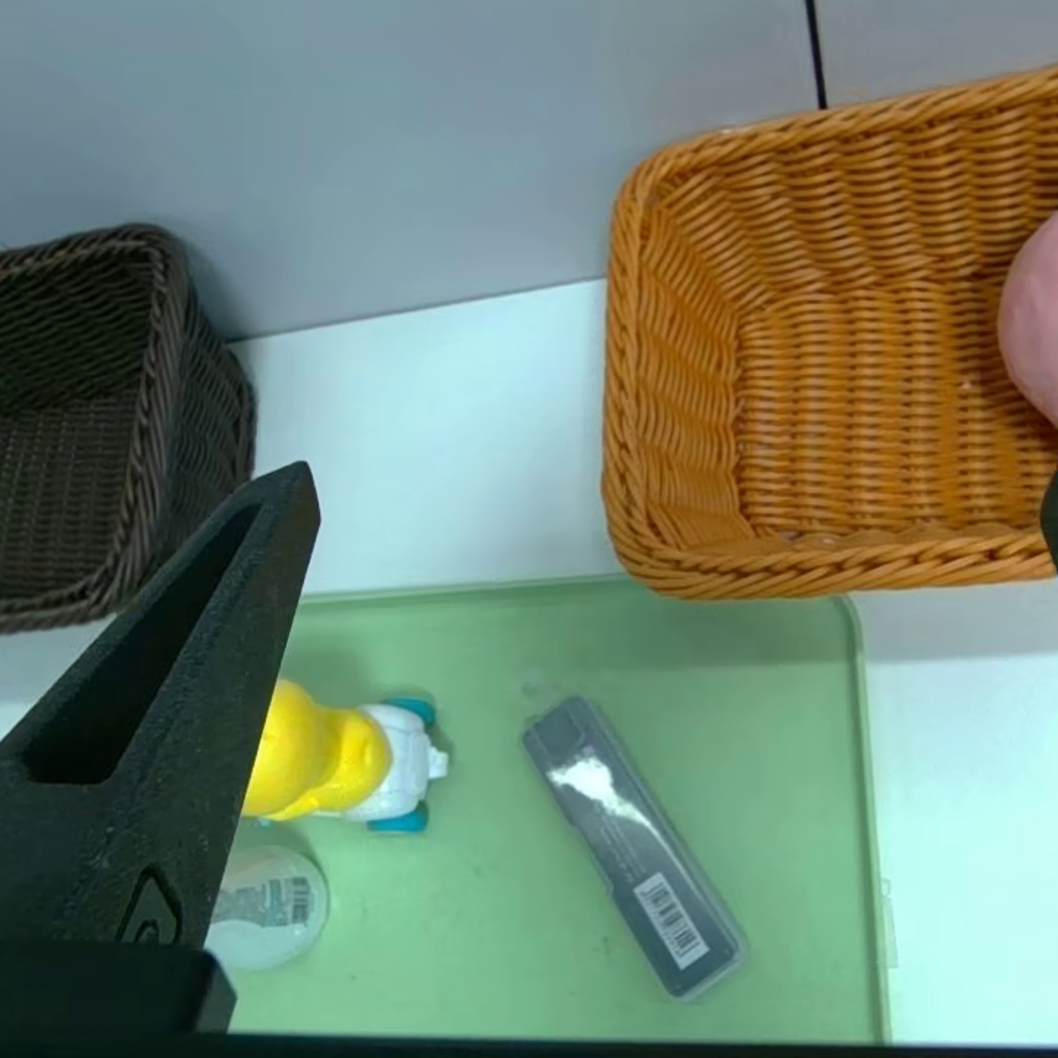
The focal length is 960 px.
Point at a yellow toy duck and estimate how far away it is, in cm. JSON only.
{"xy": [347, 761], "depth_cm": 38.4}
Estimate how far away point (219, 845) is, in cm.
8.9
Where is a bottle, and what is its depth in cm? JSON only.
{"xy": [269, 905], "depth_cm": 42.1}
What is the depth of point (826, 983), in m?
0.354
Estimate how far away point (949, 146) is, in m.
0.376
